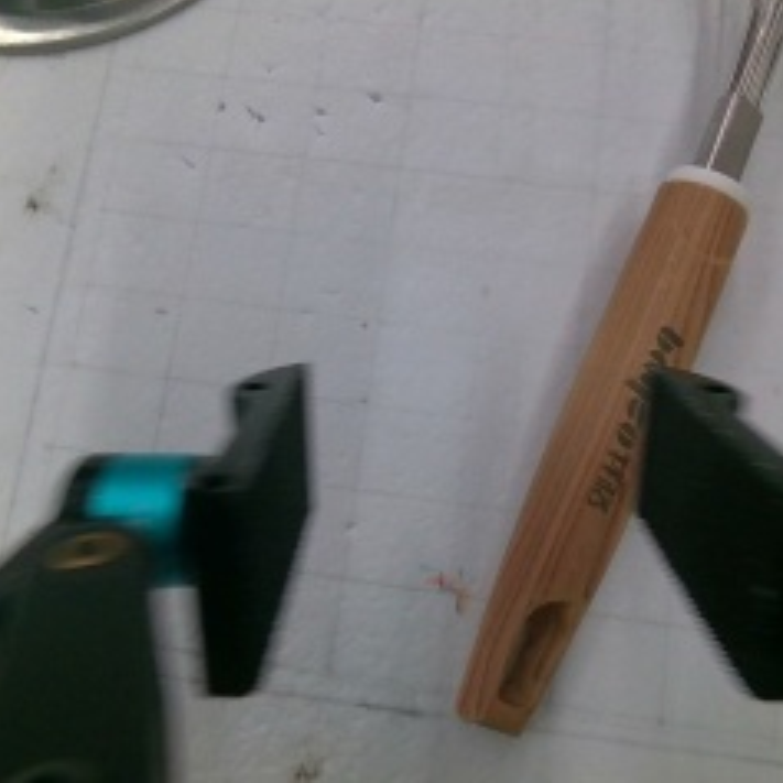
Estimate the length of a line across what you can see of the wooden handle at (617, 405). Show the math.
Physical size: about 12.3 cm
Endpoints: (489, 725), (712, 173)
Size in pixels = sqrt((712 - 489)^2 + (725 - 173)^2) = 595 px
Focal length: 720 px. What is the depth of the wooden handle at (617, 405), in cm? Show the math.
Depth = focal length * physical size / size in pixels = 720 * 12.3 / 595 = 14.9 cm
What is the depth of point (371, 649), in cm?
15.6
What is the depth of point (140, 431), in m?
0.166
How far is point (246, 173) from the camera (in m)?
0.177
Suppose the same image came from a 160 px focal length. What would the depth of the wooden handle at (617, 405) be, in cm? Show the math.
Depth = focal length * physical size / size in pixels = 160 * 12.3 / 595 = 3.3 cm
